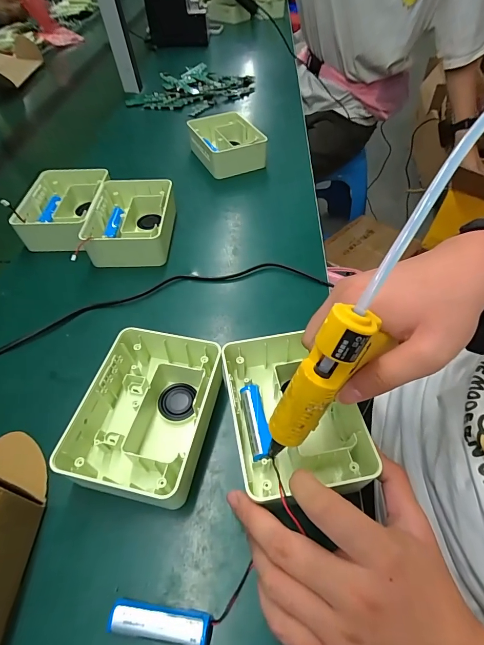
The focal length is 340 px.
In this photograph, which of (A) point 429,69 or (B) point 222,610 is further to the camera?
(A) point 429,69

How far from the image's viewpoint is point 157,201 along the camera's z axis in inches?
20.34

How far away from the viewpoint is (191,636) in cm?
22.4

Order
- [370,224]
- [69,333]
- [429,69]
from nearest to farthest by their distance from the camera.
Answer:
[69,333]
[370,224]
[429,69]

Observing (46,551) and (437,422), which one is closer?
(46,551)

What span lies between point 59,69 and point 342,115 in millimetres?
1106

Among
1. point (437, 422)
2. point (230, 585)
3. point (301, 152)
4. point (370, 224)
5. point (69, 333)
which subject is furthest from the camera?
point (370, 224)

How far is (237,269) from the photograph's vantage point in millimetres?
458

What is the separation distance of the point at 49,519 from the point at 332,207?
1.763 m

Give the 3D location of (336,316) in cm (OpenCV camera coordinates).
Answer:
(5.7, -0.4, 20.8)

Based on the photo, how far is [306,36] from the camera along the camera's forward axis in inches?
47.72

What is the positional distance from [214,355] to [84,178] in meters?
0.412

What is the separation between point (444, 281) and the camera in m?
0.237

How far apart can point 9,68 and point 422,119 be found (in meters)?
2.146

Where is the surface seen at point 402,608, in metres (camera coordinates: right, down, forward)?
(0.092, 0.164, 0.197)

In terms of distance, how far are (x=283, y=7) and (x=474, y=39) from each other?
0.789 m

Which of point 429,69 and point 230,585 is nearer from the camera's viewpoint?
point 230,585

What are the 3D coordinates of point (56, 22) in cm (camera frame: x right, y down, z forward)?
(-75.5, -121.9, 140.0)

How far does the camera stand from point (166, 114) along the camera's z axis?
0.813 metres

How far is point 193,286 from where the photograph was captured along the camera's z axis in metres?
0.445

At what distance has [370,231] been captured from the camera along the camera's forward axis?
48.38 inches

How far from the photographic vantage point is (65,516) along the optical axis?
283 mm

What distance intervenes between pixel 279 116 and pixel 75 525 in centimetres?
81.0
